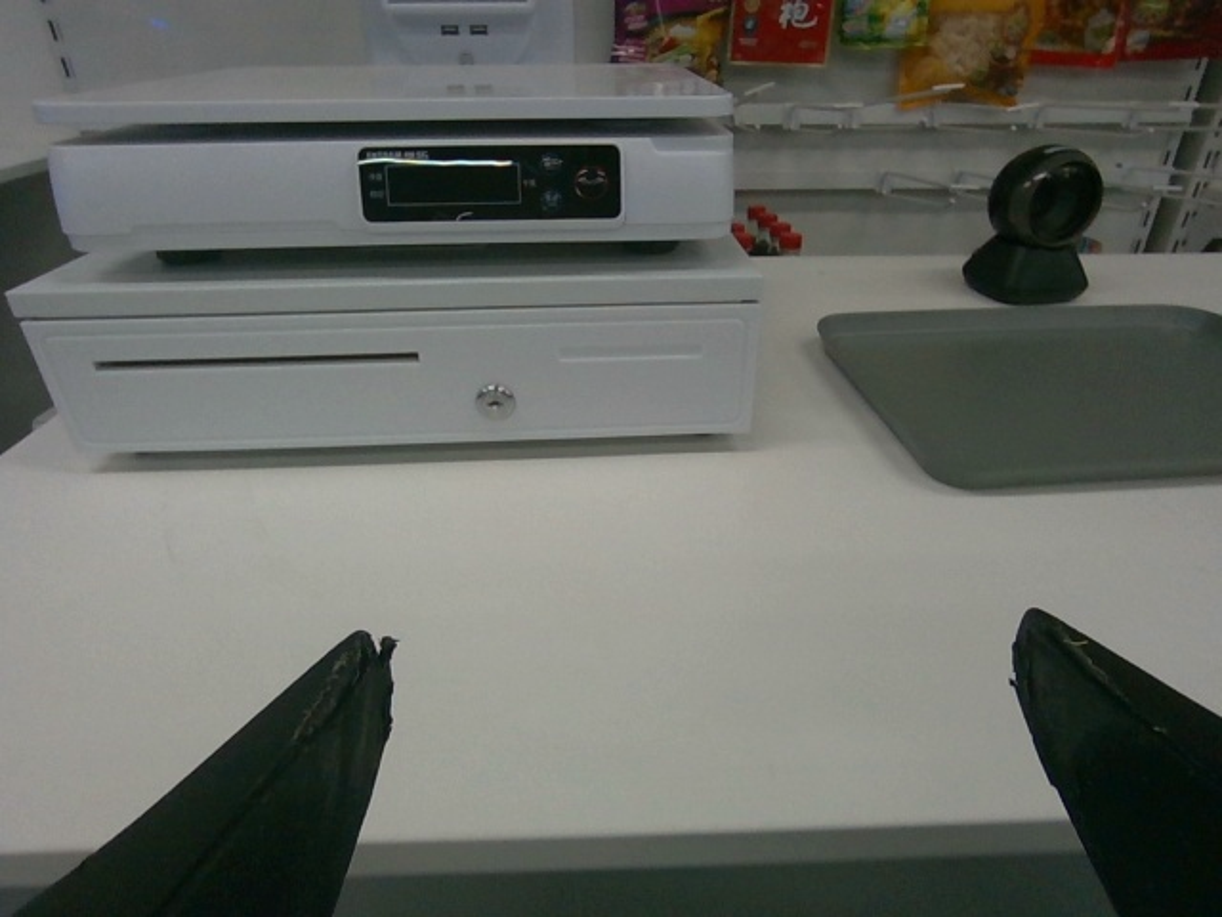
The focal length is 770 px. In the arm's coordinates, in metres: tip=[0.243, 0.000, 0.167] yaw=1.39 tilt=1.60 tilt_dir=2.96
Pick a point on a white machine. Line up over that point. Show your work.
White machine: pixel (264, 157)
Spot straight below the gripper: below the image
Error right in the image ≈ -0.191 m
Error up in the image ≈ 0.349 m
Image right, in the arm's axes = (cos(yaw), sin(yaw)) = (cos(1.39), sin(1.39)) = (0.180, 0.984)
Image up, in the arm's axes = (-sin(yaw), cos(yaw)) = (-0.984, 0.180)
Move = error right × image right + error up × image up = -0.191 × (0.180, 0.984) + 0.349 × (-0.984, 0.180) = (-0.378, -0.125) m
New position = tip + move = (0.243, 0.000) + (-0.378, -0.125) = (-0.135, -0.125) m
Length of the move = √((-0.378)² + (-0.125)²) = 0.398 m
Already lined up (within 0.02 m)? 0.398 ≥ 0.02, so no
